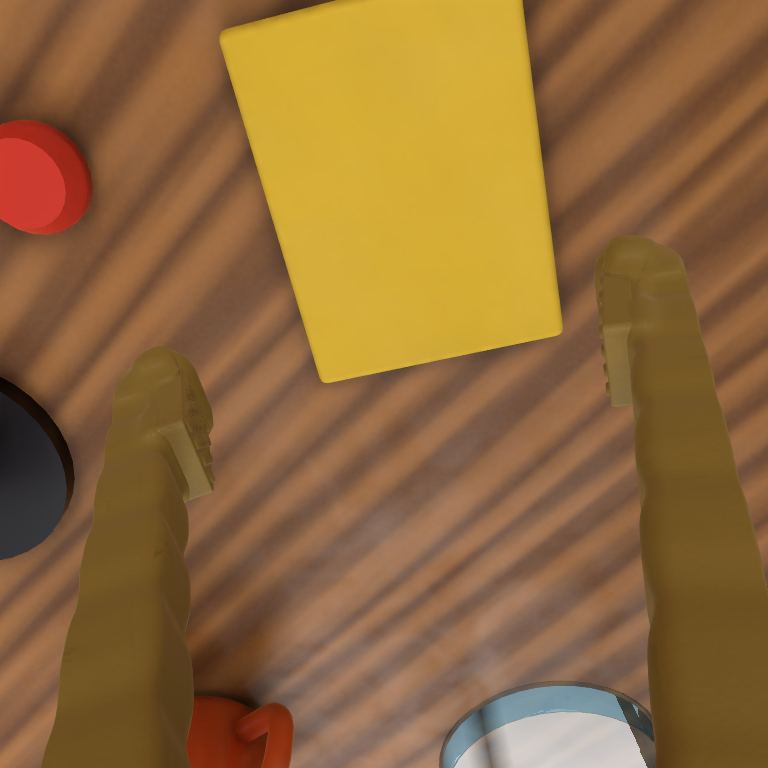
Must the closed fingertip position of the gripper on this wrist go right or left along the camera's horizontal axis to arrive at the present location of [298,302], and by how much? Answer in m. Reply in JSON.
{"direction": "left", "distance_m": 0.032}

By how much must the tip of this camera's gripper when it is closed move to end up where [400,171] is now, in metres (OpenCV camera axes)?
(0.003, -0.057, 0.053)

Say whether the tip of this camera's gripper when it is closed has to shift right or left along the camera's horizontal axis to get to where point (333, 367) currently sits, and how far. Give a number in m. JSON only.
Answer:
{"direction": "left", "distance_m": 0.021}

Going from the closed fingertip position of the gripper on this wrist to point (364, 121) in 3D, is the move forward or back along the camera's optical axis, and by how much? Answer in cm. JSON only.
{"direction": "forward", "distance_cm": 4.6}

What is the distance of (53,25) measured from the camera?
0.703 feet

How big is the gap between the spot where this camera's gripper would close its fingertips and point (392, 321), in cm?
7.6

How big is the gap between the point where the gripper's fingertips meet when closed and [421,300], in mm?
75

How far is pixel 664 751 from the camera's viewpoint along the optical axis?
60mm

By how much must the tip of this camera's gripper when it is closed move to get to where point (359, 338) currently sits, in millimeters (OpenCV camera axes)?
(-11, -5, 78)

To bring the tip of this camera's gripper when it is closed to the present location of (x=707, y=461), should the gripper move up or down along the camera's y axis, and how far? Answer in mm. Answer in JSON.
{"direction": "down", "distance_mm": 21}

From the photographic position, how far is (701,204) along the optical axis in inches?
9.39

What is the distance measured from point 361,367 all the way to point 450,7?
11.8 cm

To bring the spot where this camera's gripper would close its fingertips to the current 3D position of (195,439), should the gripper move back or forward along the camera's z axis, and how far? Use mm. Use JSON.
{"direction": "back", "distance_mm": 29}

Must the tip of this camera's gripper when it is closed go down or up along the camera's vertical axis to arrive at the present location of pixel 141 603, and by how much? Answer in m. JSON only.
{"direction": "down", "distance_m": 0.040}

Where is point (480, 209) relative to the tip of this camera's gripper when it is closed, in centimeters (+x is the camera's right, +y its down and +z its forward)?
(2.9, -4.6, 5.8)

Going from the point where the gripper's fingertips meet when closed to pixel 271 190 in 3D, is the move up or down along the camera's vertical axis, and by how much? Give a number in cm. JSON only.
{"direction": "up", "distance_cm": 5.1}

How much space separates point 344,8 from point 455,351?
115mm

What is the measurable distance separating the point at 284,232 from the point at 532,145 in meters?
0.08

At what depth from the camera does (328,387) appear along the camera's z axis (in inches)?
10.58

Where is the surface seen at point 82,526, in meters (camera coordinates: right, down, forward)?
(-0.127, 0.060, 0.298)
